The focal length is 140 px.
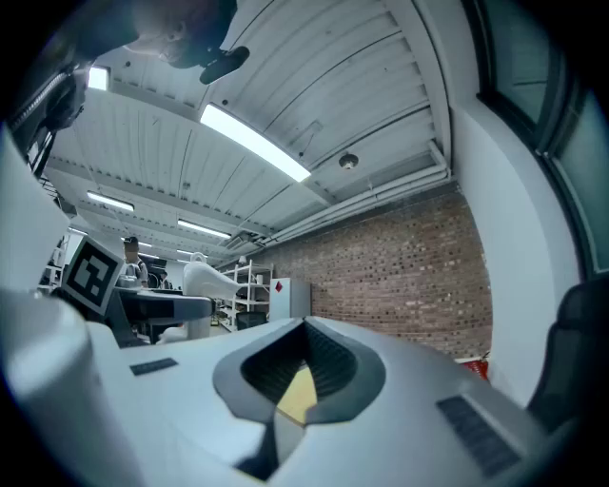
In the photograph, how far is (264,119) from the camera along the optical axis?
1117 millimetres

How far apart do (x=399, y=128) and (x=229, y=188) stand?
2.427 meters

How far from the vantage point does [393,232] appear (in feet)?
5.865

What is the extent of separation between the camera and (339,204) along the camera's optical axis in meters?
2.006

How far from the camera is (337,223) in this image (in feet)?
8.083

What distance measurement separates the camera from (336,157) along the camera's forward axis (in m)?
1.603

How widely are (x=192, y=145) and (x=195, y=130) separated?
22.5 centimetres

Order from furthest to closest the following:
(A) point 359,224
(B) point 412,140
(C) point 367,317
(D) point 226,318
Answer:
(D) point 226,318
(A) point 359,224
(C) point 367,317
(B) point 412,140

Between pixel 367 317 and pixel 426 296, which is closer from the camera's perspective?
pixel 426 296

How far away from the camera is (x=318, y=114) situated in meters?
1.100

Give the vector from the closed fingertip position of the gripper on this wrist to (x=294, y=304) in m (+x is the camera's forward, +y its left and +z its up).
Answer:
(1.980, 0.173, -0.874)

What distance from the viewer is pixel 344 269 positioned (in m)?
2.164

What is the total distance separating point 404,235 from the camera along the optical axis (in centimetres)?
167.3

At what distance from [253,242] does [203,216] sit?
4.437 feet

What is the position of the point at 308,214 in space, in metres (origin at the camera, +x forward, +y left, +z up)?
(2.825, -0.049, 0.592)

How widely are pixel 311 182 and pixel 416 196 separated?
1500mm

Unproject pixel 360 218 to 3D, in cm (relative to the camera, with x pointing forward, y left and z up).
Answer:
(218.1, -85.5, 41.1)

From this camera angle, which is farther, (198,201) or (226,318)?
(226,318)

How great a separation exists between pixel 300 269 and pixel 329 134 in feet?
7.460

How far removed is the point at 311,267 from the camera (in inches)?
102.91

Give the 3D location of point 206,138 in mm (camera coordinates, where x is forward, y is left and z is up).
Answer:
(1200, 1113, 1187)

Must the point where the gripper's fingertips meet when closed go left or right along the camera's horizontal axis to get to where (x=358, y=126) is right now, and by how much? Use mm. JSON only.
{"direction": "right", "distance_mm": 547}

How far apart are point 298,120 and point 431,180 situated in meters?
1.635

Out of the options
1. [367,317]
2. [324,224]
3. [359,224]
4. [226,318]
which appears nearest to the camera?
[367,317]

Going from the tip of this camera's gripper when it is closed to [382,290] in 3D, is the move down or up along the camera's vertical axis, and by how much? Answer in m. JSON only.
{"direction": "down", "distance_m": 0.562}

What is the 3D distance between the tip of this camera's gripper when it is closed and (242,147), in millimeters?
1862

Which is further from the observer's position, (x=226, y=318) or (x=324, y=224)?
(x=226, y=318)
